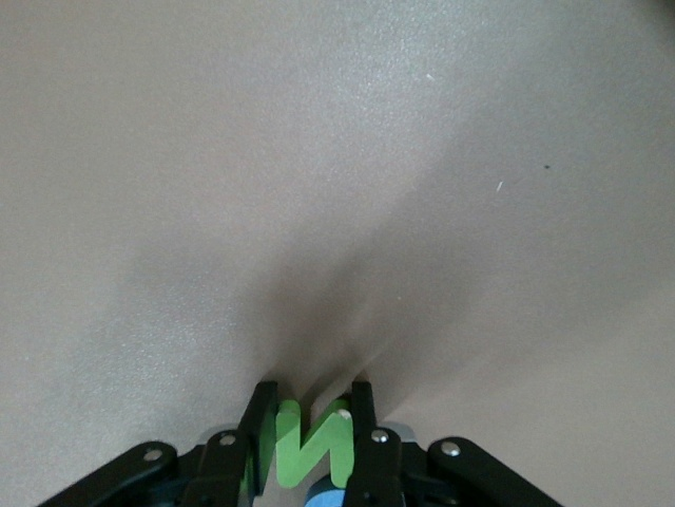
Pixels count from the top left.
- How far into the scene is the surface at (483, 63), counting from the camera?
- 14.0 centimetres
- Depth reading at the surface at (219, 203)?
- 14.7 centimetres
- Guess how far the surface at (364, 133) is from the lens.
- 14.4 centimetres
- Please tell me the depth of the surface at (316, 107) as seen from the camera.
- 14.3 centimetres
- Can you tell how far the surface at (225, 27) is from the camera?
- 13.9 centimetres
